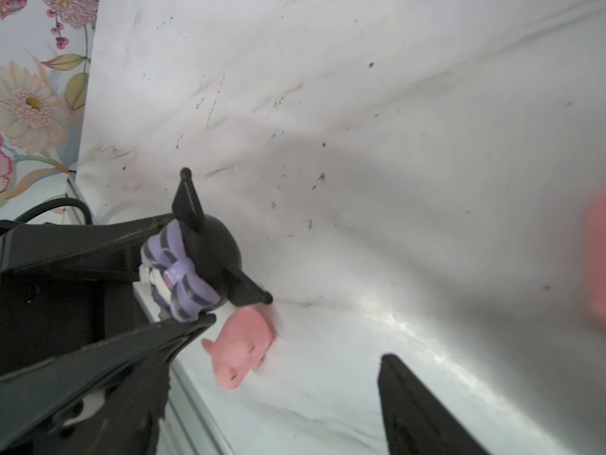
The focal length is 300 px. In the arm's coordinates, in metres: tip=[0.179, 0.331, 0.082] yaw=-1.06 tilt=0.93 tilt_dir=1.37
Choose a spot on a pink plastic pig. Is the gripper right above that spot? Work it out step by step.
Pink plastic pig: pixel (246, 337)
Where the gripper would land: (370, 319)
Error right in the image ≈ -0.065 m
Error up in the image ≈ -0.018 m
Image right, in the arm's axes = (cos(yaw), sin(yaw)) = (cos(-1.06), sin(-1.06)) = (0.489, -0.872)
Image up, in the arm's axes = (-sin(yaw), cos(yaw)) = (0.872, 0.489)
Move = error right · image right + error up · image up = -0.065 · (0.489, -0.872) + (-0.018) · (0.872, 0.489) = (-0.047, 0.048) m
Target = tip + move = (0.179, 0.331) + (-0.047, 0.048) = (0.132, 0.379) m
Length of the move = √((-0.047)² + 0.048²) = 0.067 m
Lined up (within 0.02 m)? 0.067 ≥ 0.02, so no
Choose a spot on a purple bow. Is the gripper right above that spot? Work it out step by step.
Purple bow: pixel (195, 296)
Where the gripper would land: (370, 319)
Error right in the image ≈ -0.017 m
Error up in the image ≈ 0.021 m
Image right, in the arm's axes = (cos(yaw), sin(yaw)) = (cos(-1.06), sin(-1.06)) = (0.489, -0.872)
Image up, in the arm's axes = (-sin(yaw), cos(yaw)) = (0.872, 0.489)
Move = error right · image right + error up · image up = -0.017 · (0.489, -0.872) + 0.021 · (0.872, 0.489) = (0.010, 0.025) m
Target = tip + move = (0.179, 0.331) + (0.010, 0.025) = (0.189, 0.356) m
Length of the move = √(0.010² + 0.025²) = 0.027 m
Lined up (within 0.02 m)? 0.027 ≥ 0.02, so no
